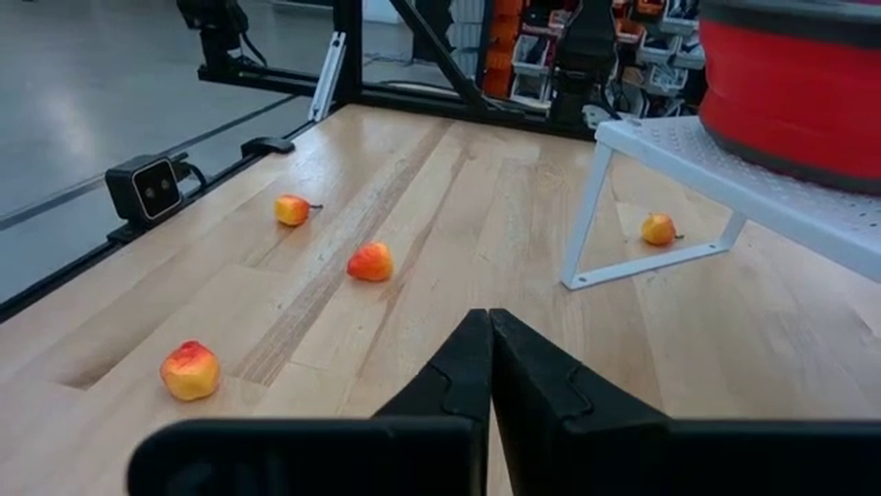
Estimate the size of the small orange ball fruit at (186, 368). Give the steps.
True size ≈ 3.1 cm
Edges: (171, 353), (211, 393)
Apparent size = √((211 − 171)² + (393 − 353)²) = 57 px
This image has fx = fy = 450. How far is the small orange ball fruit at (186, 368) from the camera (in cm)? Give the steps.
Distance from the camera = focal length × true size ÷ apparent size = 450 × 3.1 ÷ 57 = 24.5 cm
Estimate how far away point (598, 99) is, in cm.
68.5
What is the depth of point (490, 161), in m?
0.589
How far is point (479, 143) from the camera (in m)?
0.646
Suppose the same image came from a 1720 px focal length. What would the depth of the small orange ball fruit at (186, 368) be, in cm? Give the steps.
Distance from the camera = focal length × true size ÷ apparent size = 1720 × 3.1 ÷ 57 = 93.5 cm
